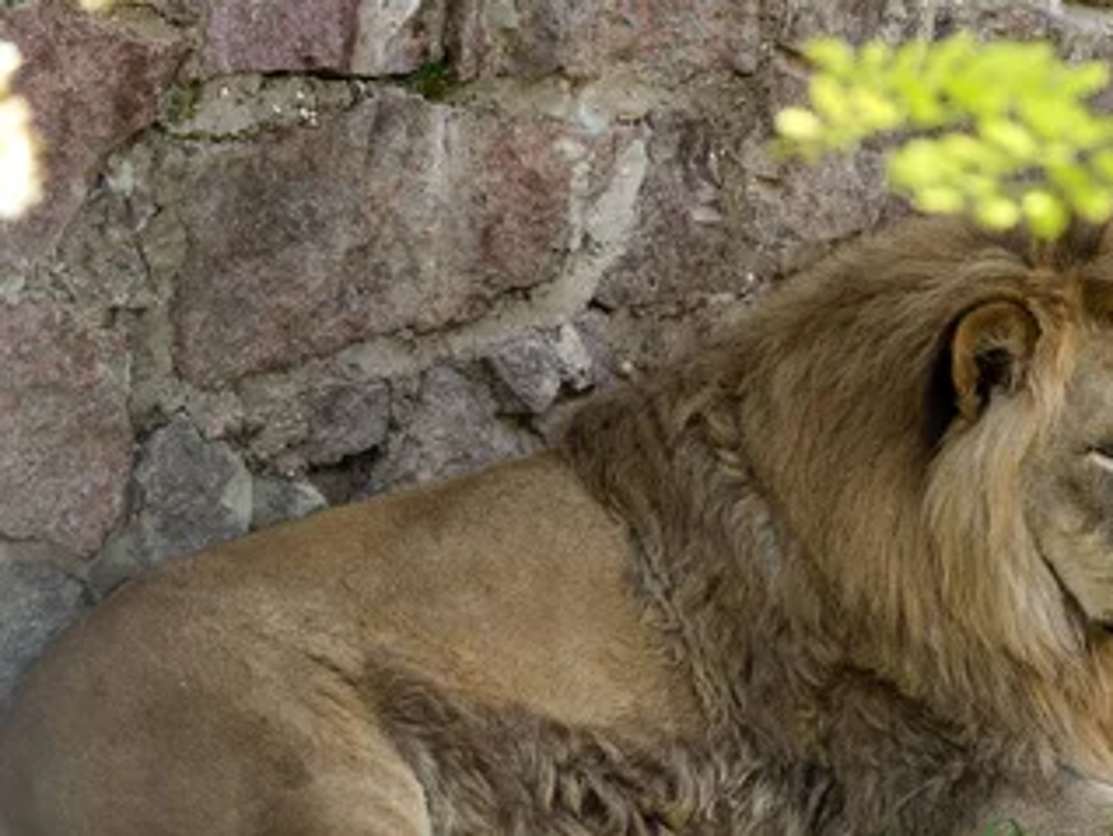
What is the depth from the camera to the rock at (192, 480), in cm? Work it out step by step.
Edges: (178, 418), (178, 554)
Actual size across the line of sight ≈ 21.7 cm
Size in pixels = 554 - 418 = 136 px
Focal length ≈ 6080 px
Distance from the camera = focal length × actual size / size in pixels = 6080 × 21.7 / 136 = 970.1 cm
